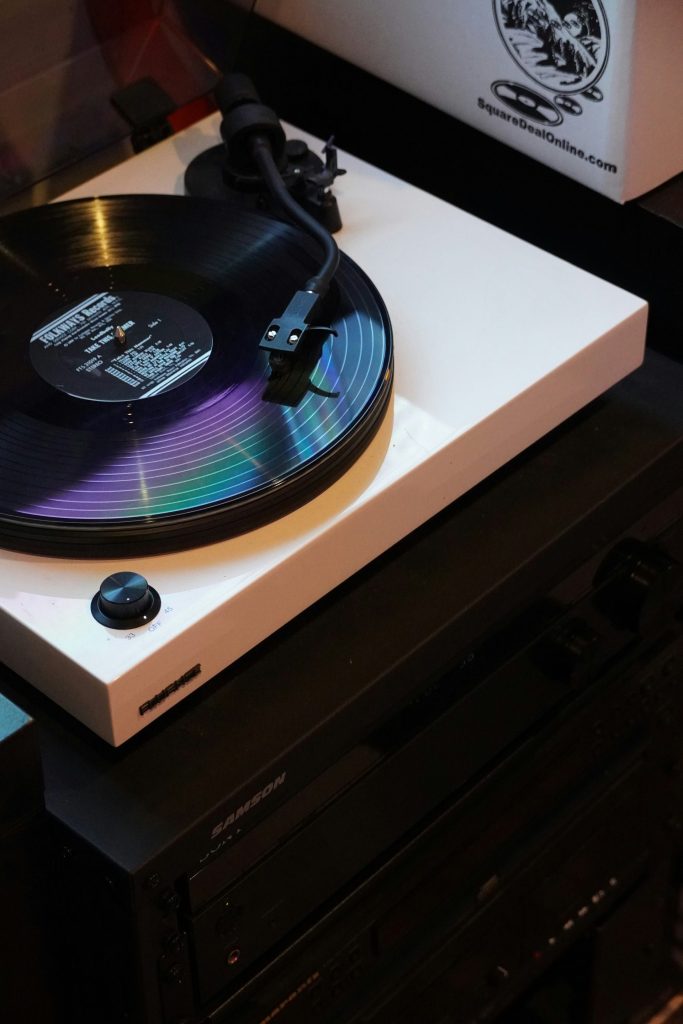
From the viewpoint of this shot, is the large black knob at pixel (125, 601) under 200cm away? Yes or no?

yes

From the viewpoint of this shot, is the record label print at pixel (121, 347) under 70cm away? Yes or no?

no

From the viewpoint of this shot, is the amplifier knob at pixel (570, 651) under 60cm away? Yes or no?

no

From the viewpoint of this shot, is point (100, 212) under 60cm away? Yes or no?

no

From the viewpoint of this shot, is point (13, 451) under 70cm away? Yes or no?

no

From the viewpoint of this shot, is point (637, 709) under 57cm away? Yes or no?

no

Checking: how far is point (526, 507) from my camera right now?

119.9cm

